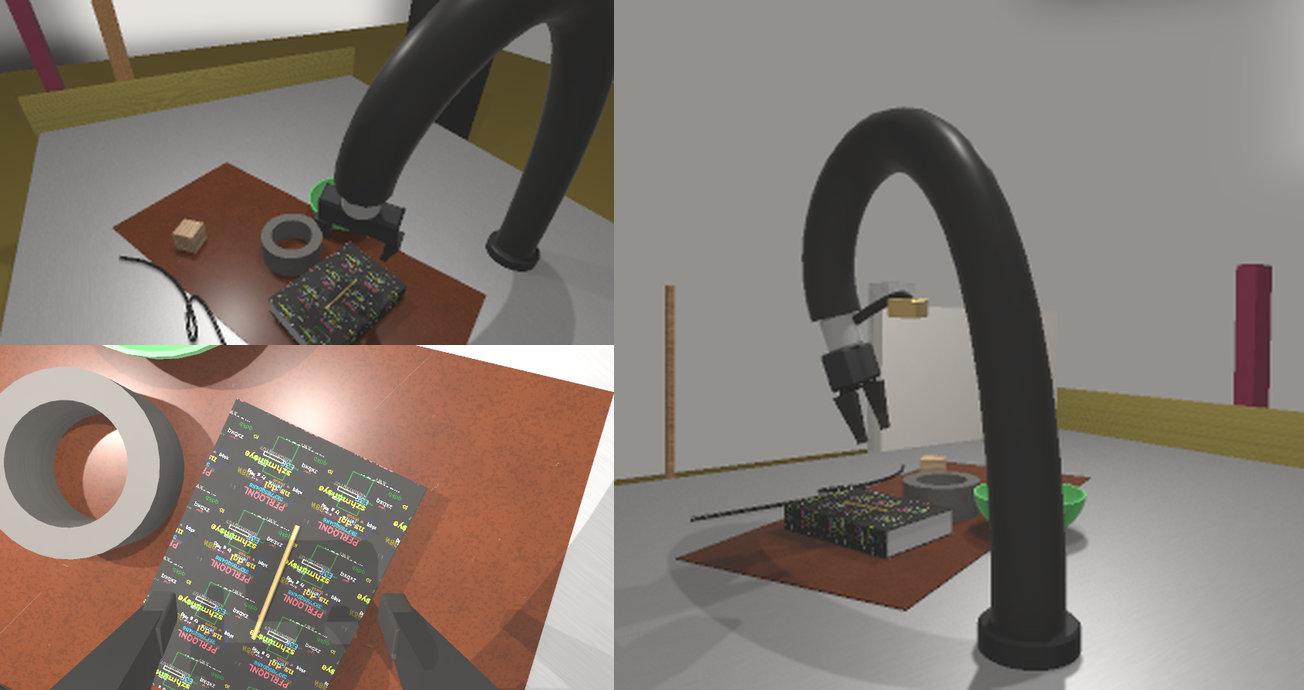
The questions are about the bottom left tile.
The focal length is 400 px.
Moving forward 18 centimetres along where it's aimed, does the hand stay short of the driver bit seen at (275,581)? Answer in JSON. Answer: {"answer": false}
